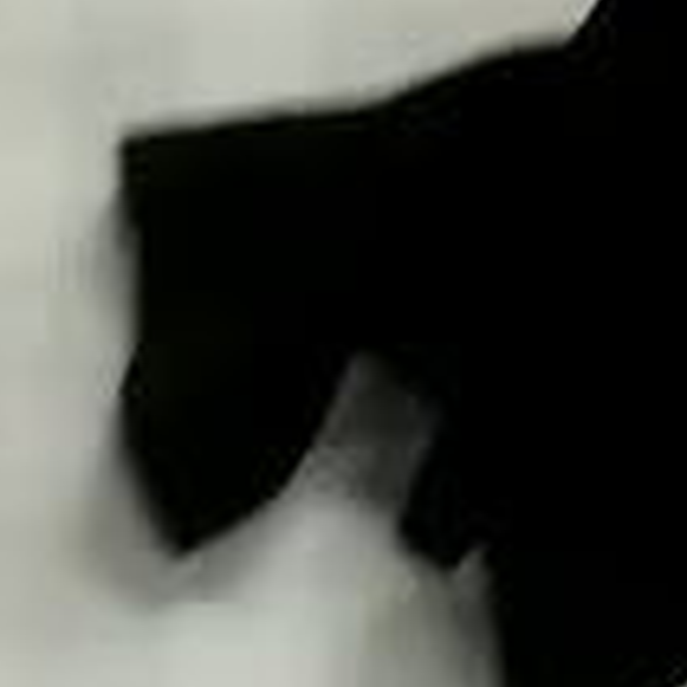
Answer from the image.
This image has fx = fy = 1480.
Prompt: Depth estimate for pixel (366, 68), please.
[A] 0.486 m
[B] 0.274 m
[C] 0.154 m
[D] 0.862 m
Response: A

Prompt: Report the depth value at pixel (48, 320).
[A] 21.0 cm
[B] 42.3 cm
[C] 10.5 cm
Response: B

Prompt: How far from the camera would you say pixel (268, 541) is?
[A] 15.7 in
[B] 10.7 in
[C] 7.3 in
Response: A

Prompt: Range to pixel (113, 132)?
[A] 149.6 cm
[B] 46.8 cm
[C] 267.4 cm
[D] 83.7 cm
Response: B

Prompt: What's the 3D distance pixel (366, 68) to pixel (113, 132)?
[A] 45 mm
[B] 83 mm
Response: B

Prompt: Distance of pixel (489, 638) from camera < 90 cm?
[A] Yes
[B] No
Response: A

